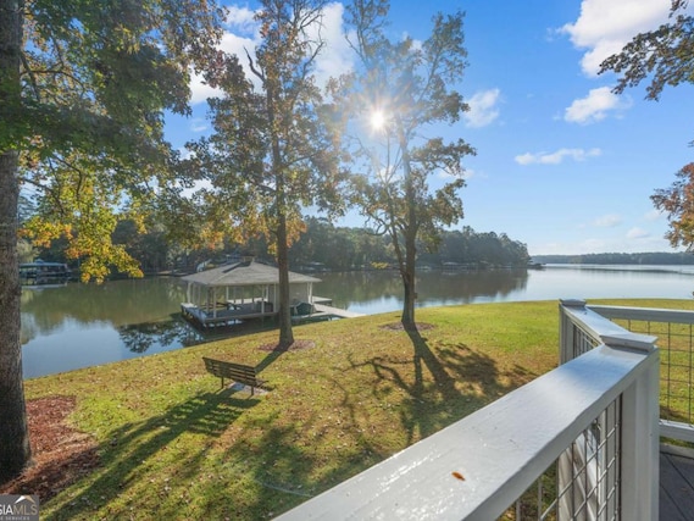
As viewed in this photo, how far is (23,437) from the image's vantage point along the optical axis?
4.62 metres

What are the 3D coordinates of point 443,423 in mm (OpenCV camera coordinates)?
(1429, 2417, 5244)

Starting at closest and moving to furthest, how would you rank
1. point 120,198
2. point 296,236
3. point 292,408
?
1. point 292,408
2. point 120,198
3. point 296,236

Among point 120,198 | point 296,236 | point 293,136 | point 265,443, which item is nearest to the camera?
point 265,443

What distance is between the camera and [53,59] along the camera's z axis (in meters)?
6.73

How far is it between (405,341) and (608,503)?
30.1ft

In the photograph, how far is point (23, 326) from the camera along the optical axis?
16.9 m

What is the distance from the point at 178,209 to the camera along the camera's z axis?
7.69m

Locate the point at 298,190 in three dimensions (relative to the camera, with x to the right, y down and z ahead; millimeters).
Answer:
(-1395, -1999, 10253)

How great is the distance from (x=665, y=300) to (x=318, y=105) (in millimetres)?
16644

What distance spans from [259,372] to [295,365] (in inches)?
34.6

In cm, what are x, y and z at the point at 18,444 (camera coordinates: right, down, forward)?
(-419, 235, 460)

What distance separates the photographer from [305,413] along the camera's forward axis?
19.5 feet

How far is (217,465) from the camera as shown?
4.51 m

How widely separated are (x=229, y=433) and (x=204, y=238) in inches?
243

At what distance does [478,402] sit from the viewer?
5.96m

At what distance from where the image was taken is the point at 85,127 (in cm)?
394

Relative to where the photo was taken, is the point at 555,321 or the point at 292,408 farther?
the point at 555,321

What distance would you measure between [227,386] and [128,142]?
5086mm

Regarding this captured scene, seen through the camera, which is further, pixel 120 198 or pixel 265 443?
pixel 120 198

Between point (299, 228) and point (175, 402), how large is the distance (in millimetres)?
7174

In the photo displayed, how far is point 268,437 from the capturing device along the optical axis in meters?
5.19

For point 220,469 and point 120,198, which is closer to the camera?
point 220,469
